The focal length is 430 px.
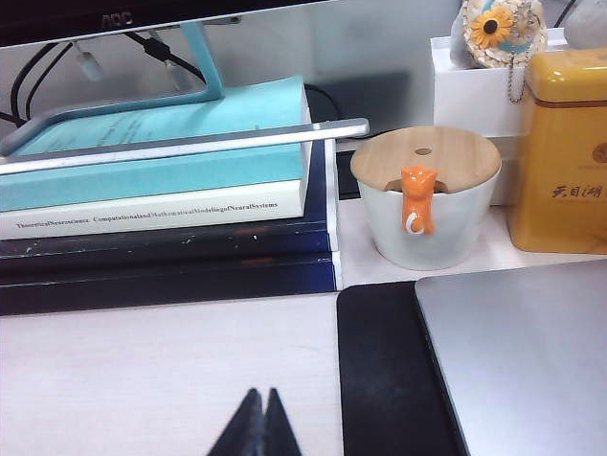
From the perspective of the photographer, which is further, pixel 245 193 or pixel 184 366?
pixel 245 193

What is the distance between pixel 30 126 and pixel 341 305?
33.9 cm

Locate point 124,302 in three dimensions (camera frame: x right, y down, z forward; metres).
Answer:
(-0.137, 0.057, 0.336)

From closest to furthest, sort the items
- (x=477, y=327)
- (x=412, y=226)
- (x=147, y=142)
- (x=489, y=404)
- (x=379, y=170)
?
1. (x=489, y=404)
2. (x=477, y=327)
3. (x=412, y=226)
4. (x=379, y=170)
5. (x=147, y=142)

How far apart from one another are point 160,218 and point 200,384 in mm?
131

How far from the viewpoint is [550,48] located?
13.64 inches

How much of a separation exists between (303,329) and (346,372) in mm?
47

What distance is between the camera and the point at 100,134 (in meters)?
0.384

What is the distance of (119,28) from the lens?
328mm

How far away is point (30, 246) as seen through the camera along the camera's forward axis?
0.340 metres

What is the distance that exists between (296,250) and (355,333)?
7.4 cm

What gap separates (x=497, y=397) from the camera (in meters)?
0.217

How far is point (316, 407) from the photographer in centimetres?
24.8

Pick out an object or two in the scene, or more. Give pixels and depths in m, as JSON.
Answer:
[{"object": "black mat", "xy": [384, 372], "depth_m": 0.260}, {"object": "lidded mug", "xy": [426, 195], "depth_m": 0.271}, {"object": "laptop", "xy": [524, 353], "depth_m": 0.236}]

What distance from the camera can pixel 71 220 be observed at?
33.9cm

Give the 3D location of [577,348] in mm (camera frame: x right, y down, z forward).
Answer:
(148, 65, 234)

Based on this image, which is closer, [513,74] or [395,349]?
[395,349]

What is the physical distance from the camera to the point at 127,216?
336mm
